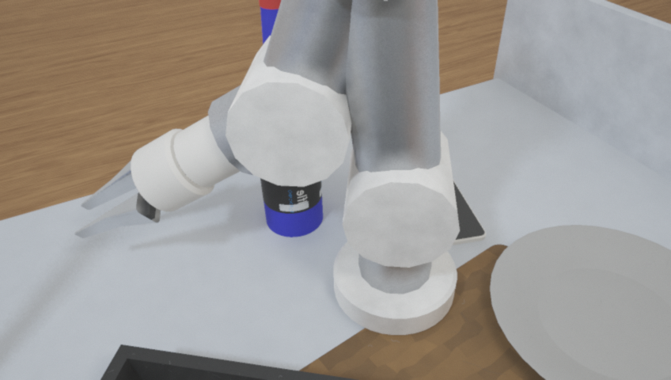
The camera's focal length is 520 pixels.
Along the camera's viewing axis, the point at (556, 345) is fifty-three centimetres out.
Of the point at (125, 322) and the point at (384, 28), the one in front from the camera's view is the point at (384, 28).
From the lens, the point at (616, 237) is about sixty-two centimetres away.
The point at (583, 99) is at a depth of eighty-three centimetres.
The point at (555, 294) sits fifty-eight centimetres from the camera.
The image puts the point at (280, 187) at a depth of sixty-two centimetres.
